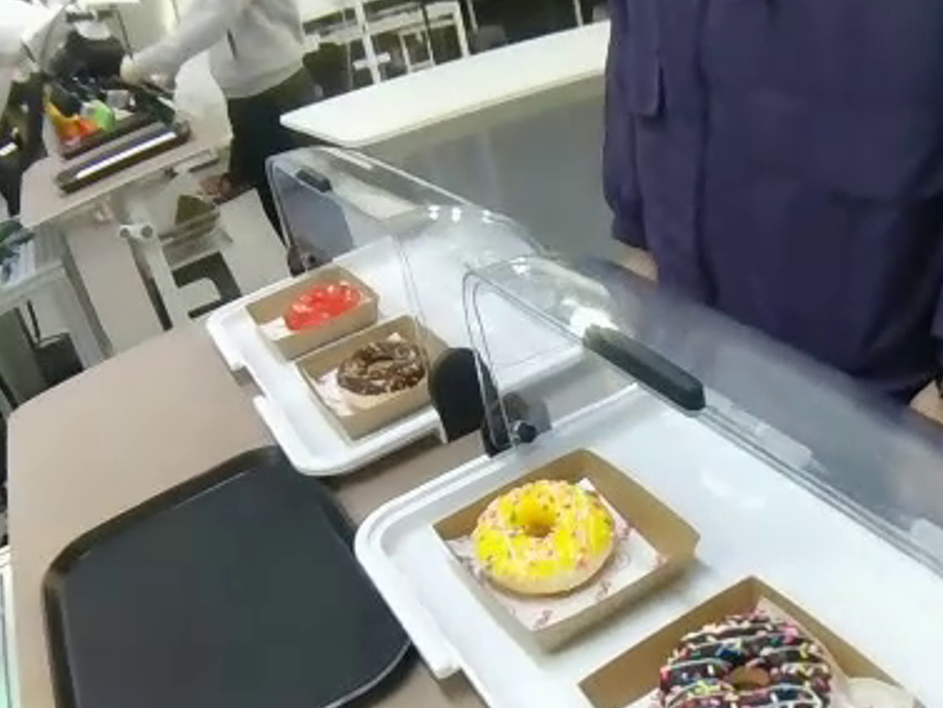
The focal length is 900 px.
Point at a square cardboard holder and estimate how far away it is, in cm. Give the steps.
Pixel: (656, 546)
Edges: (479, 596), (651, 494)
Apparent size = √((651 - 479)² + (596 - 494)²) = 200 px
Actual size ≈ 13.5 cm
Distance from the camera = focal length × actual size / apparent size = 900 × 13.5 / 200 = 60.8 cm
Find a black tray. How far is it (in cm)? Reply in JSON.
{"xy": [221, 626], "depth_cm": 61.7}
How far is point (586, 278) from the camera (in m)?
0.60
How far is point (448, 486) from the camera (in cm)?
67.1
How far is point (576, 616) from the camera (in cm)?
53.1
